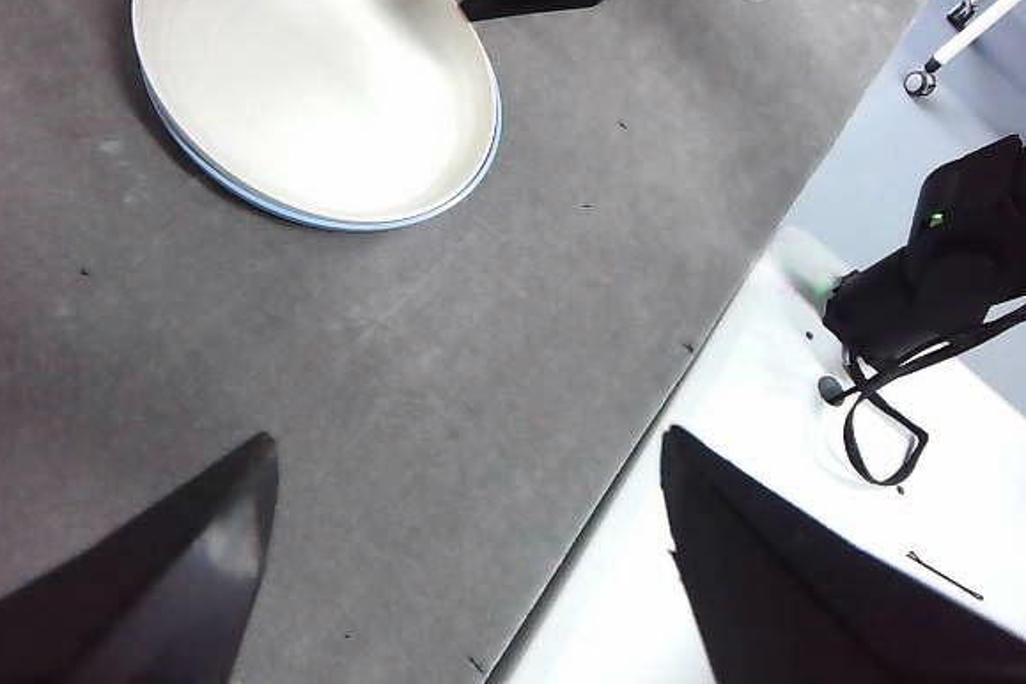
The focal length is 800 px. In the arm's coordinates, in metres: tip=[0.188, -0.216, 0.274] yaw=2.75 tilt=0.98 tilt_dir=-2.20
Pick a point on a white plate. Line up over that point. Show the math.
White plate: at (319, 71)
Where the gripper would land: (269, 661)
Offset right in the image ≈ -0.014 m (measured parallel to the ground, though from here the point appears right of the landing spot)
Offset up in the image ≈ 0.305 m
Image right, in the arm's axes = (cos(yaw), sin(yaw)) = (cos(2.75), sin(2.75)) = (-0.924, 0.382)
Image up, in the arm's axes = (-sin(yaw), cos(yaw)) = (-0.382, -0.924)
Move = offset right × image right + offset up × image up = -0.014 × (-0.924, 0.382) + 0.305 × (-0.382, -0.924) = (-0.104, -0.287) m
Goal = tip + move = (0.188, -0.216) + (-0.104, -0.287) = (0.084, -0.503) m
Distance to move = √((-0.104)² + (-0.287)²) = 0.305 m
Already lined up (within 0.02 m)? 0.305 ≥ 0.02, so no
